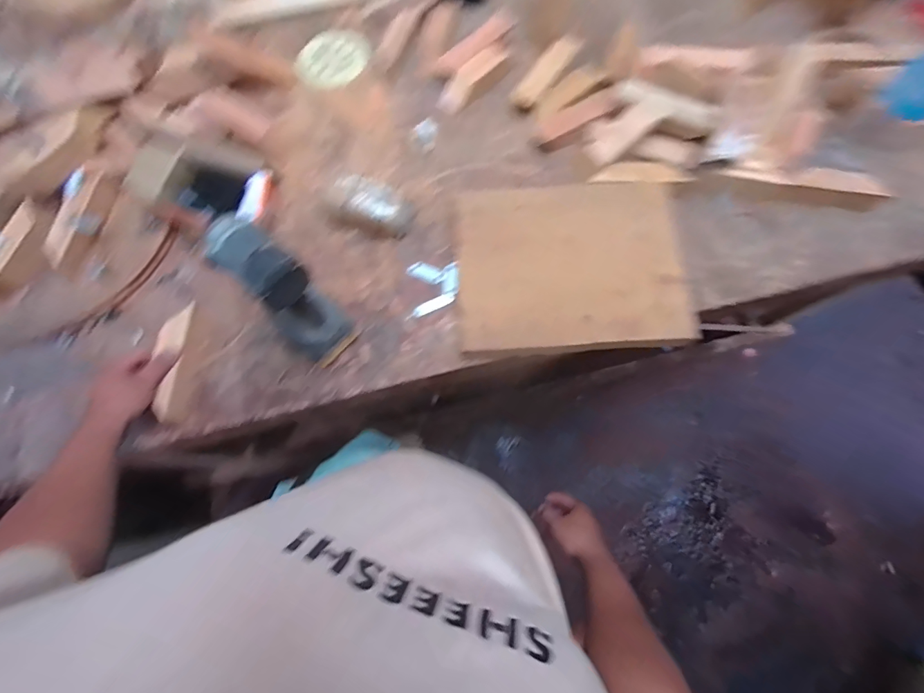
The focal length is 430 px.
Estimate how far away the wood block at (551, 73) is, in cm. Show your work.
Edges: (575, 37), (514, 106)
Physical span across the line of sight: about 16.2 cm
Apparent span = sqrt((575 - 514)^2 + (106 - 37)^2) = 92 px
Depth = focal length * physical span / apparent span = 430 * 16.2 / 92 = 75.7 cm
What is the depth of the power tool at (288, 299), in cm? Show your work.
Edges: (213, 218), (340, 354)
Physical span across the line of sight: about 23.0 cm
Apparent span = sqrt((340 - 213)^2 + (354 - 218)^2) = 186 px
Depth = focal length * physical span / apparent span = 430 * 23.0 / 186 = 53.2 cm
